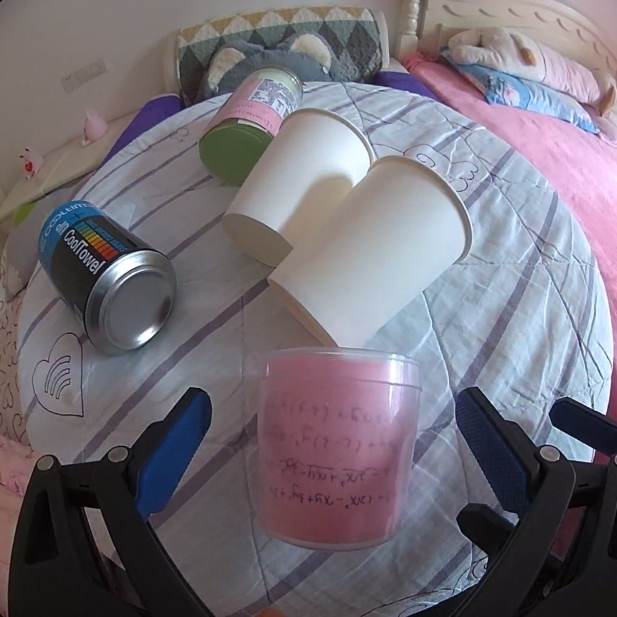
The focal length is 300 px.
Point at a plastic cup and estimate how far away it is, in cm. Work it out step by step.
Pixel: (401, 226)
Opposite edges: (334, 212), (415, 295)
Size in pixels = sqrt((415 - 334)**2 + (295 - 212)**2) = 116 px
Real size ~ 5.5 cm
Depth = focal length * real size / size in pixels = 300 * 5.5 / 116 = 14.2 cm
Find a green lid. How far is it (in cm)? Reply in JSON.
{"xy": [230, 149], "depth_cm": 19.6}
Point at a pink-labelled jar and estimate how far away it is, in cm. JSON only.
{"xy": [339, 413], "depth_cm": 8.7}
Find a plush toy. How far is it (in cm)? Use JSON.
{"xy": [307, 54], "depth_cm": 64.1}
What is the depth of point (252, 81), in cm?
21.3
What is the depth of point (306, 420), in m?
0.088
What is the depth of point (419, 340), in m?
0.161
